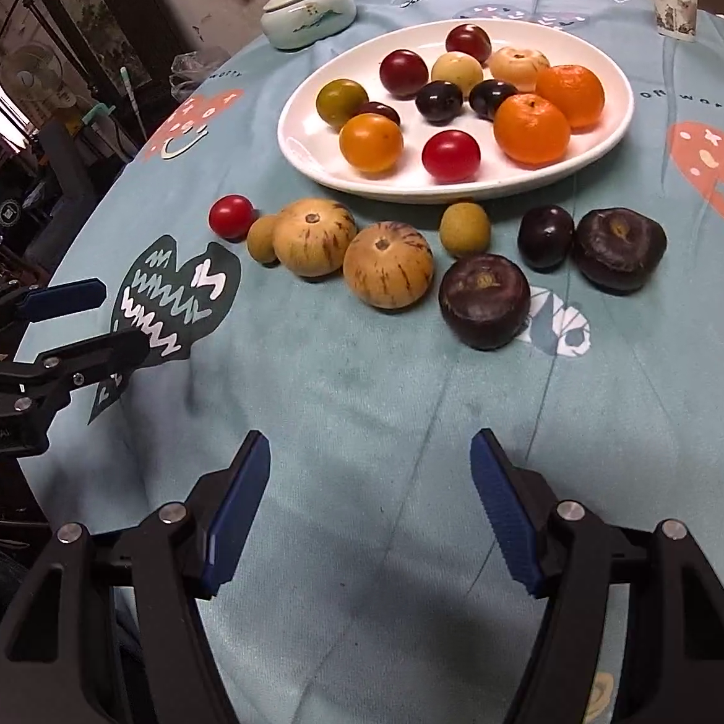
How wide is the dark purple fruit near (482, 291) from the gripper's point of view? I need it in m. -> It's about 0.039 meters across.
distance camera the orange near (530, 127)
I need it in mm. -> Depth: 166 millimeters.
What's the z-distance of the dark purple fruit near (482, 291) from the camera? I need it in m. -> 0.154 meters.
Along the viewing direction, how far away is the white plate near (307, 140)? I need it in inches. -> Roughly 9.8 inches.
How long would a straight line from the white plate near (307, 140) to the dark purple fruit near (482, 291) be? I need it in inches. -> Somewhere around 7.2 inches.
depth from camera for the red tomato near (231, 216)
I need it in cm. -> About 23.2 centimeters from the camera.
